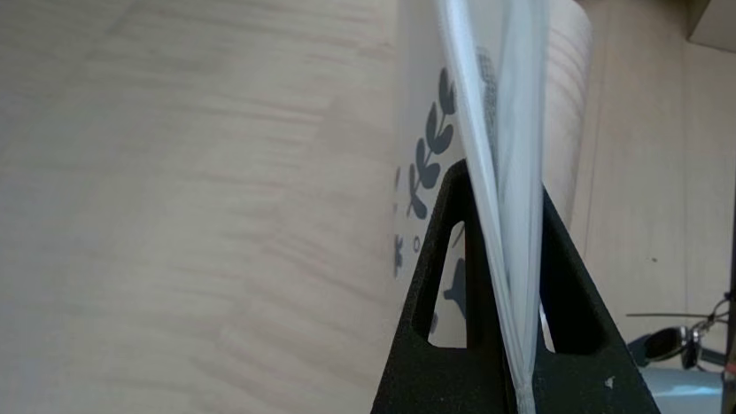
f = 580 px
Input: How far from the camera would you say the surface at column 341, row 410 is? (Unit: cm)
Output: 21
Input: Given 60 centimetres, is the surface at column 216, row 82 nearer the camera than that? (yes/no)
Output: Yes
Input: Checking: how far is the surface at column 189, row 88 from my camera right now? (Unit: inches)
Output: 12
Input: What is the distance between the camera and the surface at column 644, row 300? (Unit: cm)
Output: 102
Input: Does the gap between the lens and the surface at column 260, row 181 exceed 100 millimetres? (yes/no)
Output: Yes
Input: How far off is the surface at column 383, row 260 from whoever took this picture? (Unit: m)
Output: 0.25
